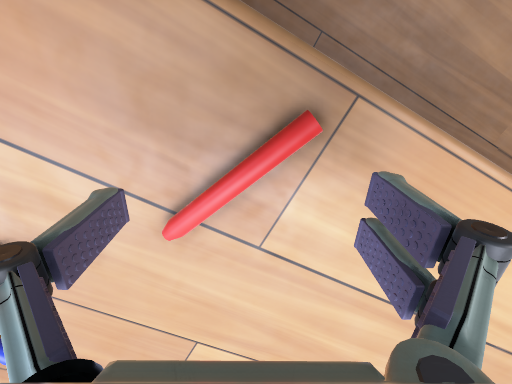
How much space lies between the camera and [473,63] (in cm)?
81.5

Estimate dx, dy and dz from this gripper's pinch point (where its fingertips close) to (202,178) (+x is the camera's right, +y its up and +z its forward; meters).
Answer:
(-0.032, 0.017, 0.046)

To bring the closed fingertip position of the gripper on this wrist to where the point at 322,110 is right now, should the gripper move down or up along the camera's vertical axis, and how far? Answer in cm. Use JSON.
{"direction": "up", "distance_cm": 5.9}

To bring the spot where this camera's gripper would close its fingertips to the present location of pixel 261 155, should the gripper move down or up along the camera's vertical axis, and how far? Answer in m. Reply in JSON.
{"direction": "up", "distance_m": 0.030}

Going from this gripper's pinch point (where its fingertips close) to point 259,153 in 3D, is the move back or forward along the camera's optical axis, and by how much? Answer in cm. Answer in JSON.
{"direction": "forward", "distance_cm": 2.5}

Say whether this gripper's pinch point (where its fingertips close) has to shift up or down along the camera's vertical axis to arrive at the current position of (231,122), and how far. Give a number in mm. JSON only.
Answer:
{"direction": "up", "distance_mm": 52}

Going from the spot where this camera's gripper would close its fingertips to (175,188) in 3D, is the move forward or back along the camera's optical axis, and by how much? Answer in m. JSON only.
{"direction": "forward", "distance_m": 0.049}

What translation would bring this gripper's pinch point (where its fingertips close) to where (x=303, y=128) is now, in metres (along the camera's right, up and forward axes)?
(0.032, 0.045, 0.016)

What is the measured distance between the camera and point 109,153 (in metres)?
0.167

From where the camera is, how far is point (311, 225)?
7.63 inches

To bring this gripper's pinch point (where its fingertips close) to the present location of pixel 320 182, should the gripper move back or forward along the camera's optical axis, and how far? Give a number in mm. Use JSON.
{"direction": "forward", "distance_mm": 48}

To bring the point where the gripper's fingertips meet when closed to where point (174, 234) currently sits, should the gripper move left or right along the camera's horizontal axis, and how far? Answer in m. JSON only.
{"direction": "left", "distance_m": 0.052}

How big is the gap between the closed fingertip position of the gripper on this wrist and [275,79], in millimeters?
79

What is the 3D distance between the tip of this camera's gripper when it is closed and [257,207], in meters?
0.057

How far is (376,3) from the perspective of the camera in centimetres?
74.3

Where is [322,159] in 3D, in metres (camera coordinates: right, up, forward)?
(0.045, 0.022, 0.171)

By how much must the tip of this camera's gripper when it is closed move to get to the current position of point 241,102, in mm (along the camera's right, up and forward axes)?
(-4, 63, 24)

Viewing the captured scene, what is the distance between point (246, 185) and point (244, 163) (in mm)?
14

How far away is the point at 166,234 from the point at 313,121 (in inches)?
4.89

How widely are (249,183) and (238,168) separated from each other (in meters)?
0.012
